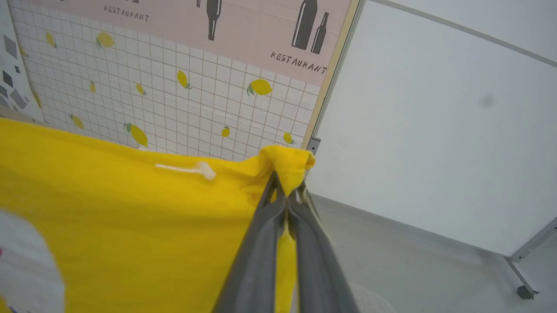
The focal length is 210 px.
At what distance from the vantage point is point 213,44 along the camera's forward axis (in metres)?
0.672

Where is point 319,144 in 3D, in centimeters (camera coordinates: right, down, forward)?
(17.8, -4.6, 93.5)

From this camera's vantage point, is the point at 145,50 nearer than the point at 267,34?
No

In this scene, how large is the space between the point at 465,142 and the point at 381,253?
0.579 metres

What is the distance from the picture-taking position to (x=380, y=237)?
3.435ft

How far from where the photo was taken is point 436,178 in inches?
35.14

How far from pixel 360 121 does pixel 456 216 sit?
64.8 centimetres

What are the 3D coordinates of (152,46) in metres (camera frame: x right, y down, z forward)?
(-0.423, -0.366, 0.714)

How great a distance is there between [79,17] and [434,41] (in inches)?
47.40

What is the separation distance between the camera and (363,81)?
2.553 feet

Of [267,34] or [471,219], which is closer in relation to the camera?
[267,34]

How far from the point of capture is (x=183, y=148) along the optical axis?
2.925 feet

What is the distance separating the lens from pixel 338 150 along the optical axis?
3.040 ft

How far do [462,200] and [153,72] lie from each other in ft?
4.431

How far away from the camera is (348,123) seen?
0.863 metres

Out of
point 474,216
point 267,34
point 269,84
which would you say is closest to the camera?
point 267,34

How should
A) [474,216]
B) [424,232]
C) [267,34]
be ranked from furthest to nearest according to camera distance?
[424,232] → [474,216] → [267,34]

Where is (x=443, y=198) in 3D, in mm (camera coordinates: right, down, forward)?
(723, 191, 929)

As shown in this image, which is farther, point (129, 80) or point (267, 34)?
point (129, 80)

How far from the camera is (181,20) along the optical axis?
2.144 feet

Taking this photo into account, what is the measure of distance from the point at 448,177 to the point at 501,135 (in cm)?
23.3

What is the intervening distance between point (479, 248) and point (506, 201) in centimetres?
34.8

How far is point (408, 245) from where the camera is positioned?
3.471 feet
